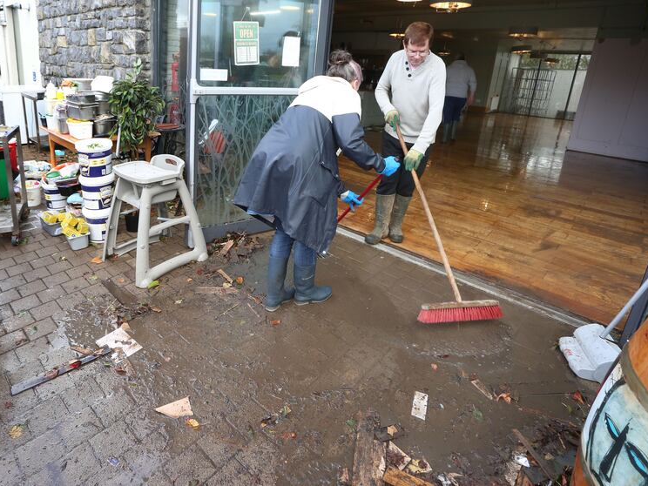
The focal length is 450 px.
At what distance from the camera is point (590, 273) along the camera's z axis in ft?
13.2

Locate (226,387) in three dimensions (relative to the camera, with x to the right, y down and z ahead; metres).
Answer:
(-0.53, 0.78, 2.42)

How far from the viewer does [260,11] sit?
147 inches

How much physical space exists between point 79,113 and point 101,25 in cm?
195

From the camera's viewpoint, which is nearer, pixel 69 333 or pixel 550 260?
pixel 69 333

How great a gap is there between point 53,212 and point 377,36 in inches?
561

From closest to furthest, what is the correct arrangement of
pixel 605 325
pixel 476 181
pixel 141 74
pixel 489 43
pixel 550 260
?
pixel 605 325 → pixel 550 260 → pixel 141 74 → pixel 476 181 → pixel 489 43

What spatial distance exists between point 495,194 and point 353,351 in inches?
172

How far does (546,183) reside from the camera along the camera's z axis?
7148 millimetres

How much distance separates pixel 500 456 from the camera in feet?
7.02

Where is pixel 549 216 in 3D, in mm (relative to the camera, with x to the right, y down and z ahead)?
(2763, -326, 5520)

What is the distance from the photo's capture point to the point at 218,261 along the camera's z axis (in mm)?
3769

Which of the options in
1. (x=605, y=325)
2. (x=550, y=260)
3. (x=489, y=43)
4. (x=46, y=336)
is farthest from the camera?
(x=489, y=43)

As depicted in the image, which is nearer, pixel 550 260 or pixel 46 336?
pixel 46 336

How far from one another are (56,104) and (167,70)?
4.14 feet

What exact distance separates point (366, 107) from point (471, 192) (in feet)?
19.0

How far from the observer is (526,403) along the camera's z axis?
250 centimetres

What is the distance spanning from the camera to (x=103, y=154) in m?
3.81

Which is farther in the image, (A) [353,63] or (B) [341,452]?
(A) [353,63]

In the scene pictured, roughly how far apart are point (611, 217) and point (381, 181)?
11.2 ft

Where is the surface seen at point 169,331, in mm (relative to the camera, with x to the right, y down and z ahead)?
(-988, 565, 2838)

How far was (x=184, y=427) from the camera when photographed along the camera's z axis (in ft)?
7.06

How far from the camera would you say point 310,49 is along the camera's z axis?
413 cm
